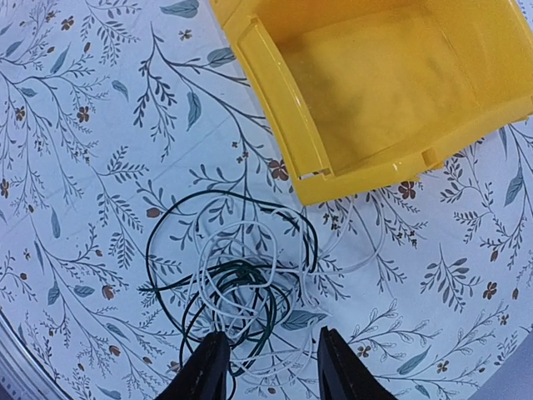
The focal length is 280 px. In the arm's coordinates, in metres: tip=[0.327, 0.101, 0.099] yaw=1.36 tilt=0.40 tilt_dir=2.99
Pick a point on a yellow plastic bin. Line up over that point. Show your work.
Yellow plastic bin: at (375, 89)
Where the gripper would land: (273, 269)
Gap right in the picture ≈ 0.074 m
Gap up in the picture ≈ 0.123 m
Picture right, in the arm's axes = (cos(yaw), sin(yaw)) = (cos(1.36), sin(1.36)) = (0.209, 0.978)
Picture up, in the arm's axes = (-sin(yaw), cos(yaw)) = (-0.978, 0.209)
Move = gap right × picture right + gap up × picture up = 0.074 × (0.209, 0.978) + 0.123 × (-0.978, 0.209) = (-0.105, 0.098) m
Target = tip + move = (0.327, 0.101) + (-0.105, 0.098) = (0.222, 0.199) m
Distance to move = √((-0.105)² + 0.098²) = 0.144 m
Lined up before the move (within 0.02 m)? 0.144 ≥ 0.02, so no
